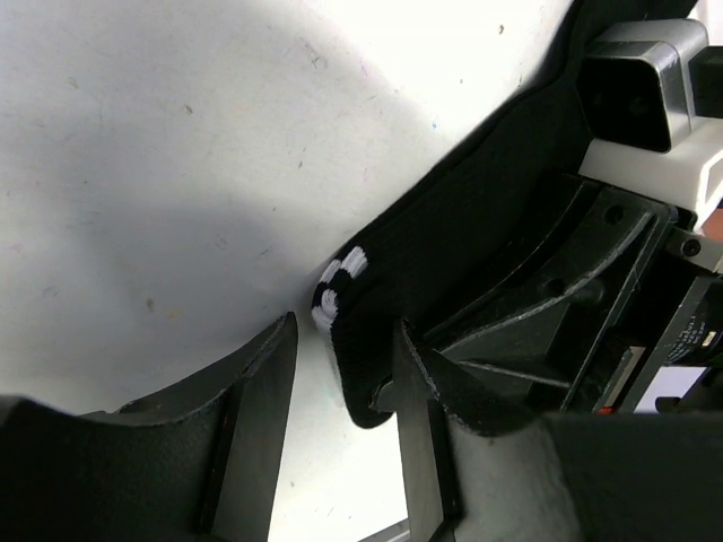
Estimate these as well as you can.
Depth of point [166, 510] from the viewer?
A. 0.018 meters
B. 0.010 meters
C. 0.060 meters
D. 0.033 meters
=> C
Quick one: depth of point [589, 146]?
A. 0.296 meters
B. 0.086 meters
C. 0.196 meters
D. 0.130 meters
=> C
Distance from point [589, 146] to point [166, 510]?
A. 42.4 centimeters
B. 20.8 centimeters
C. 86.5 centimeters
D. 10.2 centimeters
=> B
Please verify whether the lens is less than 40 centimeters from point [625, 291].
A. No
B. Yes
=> B
